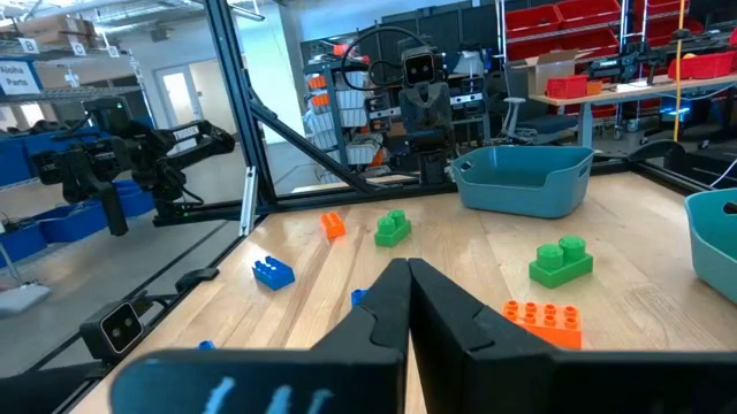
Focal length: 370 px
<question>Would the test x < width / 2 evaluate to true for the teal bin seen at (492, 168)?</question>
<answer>no</answer>
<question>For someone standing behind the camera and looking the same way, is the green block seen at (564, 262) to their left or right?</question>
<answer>right</answer>
